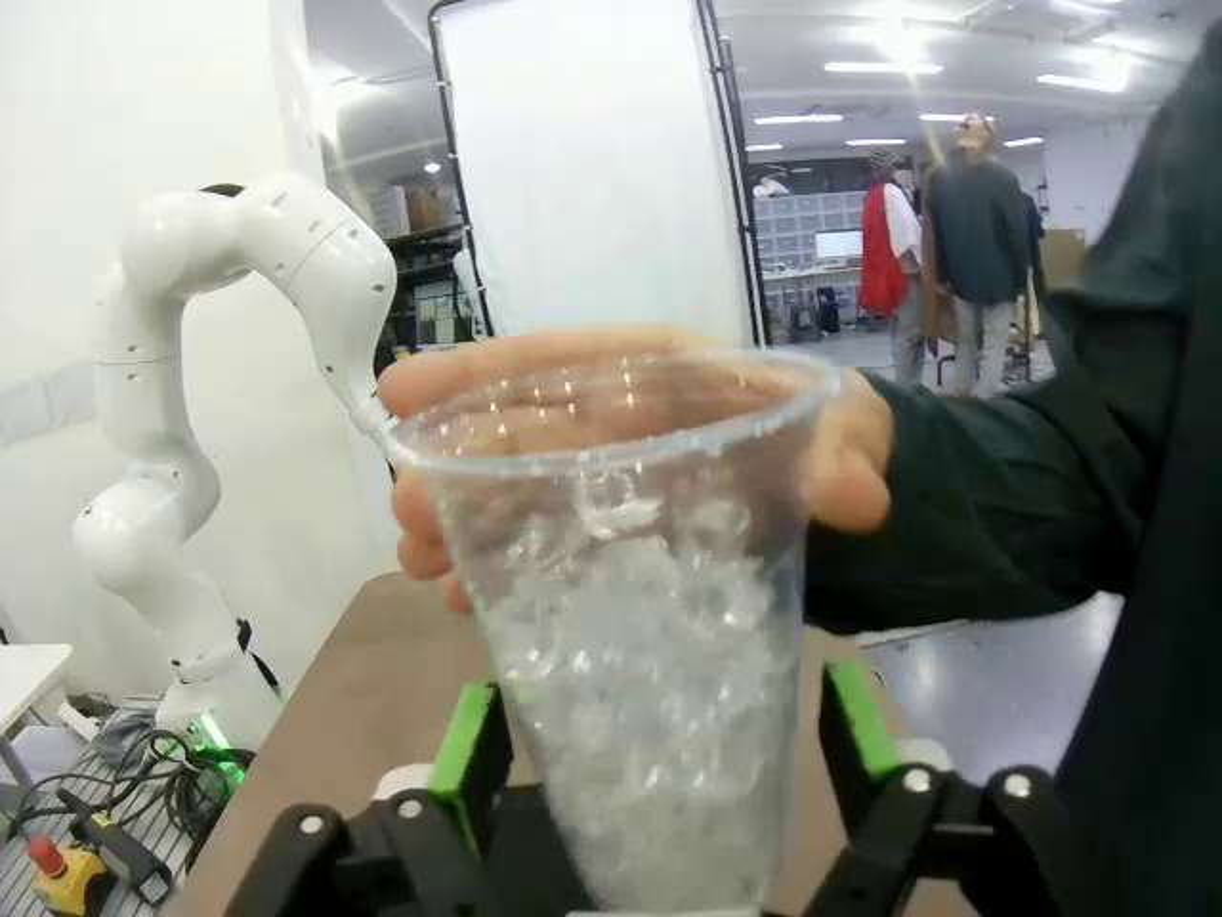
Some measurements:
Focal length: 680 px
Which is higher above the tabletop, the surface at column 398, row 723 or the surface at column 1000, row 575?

the surface at column 1000, row 575

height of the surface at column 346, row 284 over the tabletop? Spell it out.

three hundred ninety-six millimetres

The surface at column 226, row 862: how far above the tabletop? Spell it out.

zero millimetres

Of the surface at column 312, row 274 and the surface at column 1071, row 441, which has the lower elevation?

the surface at column 1071, row 441

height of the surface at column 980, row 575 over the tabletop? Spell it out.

two hundred twenty millimetres

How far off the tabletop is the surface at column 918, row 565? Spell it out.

two hundred thirty millimetres

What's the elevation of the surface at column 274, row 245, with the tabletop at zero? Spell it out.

four hundred fifty millimetres

